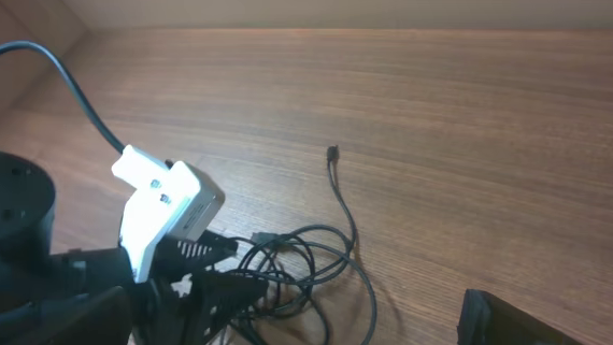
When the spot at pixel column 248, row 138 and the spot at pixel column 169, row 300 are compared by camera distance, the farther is the spot at pixel column 248, row 138.
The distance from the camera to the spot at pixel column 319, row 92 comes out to 0.50 m.
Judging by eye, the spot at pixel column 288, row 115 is 0.49 m from the camera.
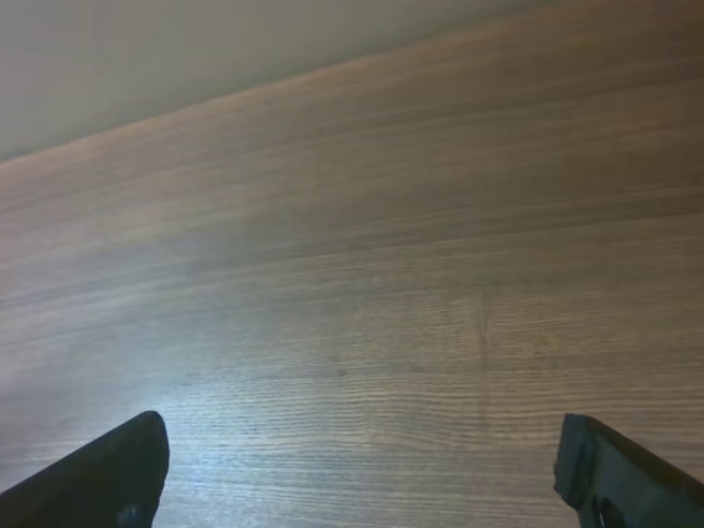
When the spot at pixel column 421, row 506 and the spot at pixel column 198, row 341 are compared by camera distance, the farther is the spot at pixel column 198, row 341.
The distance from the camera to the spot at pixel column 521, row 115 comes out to 0.39 m.
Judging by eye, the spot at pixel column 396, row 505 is 0.28 m from the camera.
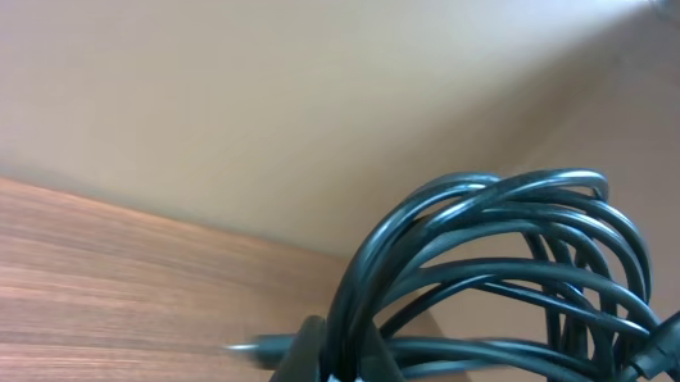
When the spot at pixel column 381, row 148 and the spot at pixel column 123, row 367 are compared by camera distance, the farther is the spot at pixel column 381, row 148.
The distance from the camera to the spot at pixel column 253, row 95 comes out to 0.59 m.
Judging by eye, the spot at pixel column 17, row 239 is 0.47 m from the camera.
